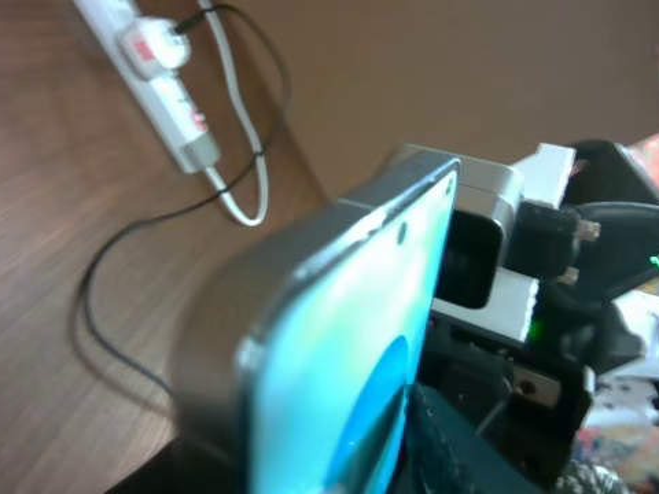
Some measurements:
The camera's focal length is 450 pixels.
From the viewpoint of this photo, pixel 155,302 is 0.37 m away.
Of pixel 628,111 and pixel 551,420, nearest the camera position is pixel 551,420.
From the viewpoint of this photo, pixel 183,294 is 0.41 m away.
